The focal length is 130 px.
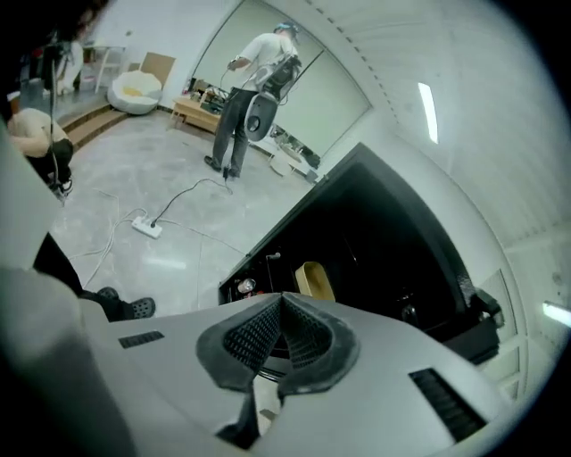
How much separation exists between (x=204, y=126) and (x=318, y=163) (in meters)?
2.953

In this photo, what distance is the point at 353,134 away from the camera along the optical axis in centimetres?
290.2

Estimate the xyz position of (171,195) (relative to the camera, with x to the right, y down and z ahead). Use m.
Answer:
(-1.025, -0.286, 1.009)

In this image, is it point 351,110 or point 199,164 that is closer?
point 199,164

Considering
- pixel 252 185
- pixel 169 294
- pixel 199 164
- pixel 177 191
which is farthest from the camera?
pixel 252 185

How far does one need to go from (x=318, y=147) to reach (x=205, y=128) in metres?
2.724

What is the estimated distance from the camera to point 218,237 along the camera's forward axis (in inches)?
43.38

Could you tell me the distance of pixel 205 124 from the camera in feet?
6.070

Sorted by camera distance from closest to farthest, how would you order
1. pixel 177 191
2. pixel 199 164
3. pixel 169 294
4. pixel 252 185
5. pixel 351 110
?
pixel 169 294 → pixel 177 191 → pixel 199 164 → pixel 252 185 → pixel 351 110

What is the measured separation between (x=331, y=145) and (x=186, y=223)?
3.802 m

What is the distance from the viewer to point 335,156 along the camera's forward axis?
3.342 metres

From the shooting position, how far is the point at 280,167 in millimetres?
2718

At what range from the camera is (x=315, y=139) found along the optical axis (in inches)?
121.04

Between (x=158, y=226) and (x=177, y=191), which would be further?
(x=177, y=191)

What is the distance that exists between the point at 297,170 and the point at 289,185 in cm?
103.5

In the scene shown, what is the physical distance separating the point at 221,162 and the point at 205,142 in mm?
735

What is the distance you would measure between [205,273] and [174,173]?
1.123m

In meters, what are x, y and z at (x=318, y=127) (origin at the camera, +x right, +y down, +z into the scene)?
(0.860, -2.454, 2.812)

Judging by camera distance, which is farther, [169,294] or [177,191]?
[177,191]

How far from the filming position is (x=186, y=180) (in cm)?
120.1

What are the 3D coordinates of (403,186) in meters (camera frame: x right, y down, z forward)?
(0.206, -0.070, 0.181)

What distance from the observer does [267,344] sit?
0.269 ft

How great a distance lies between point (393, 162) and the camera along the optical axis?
111.69 inches
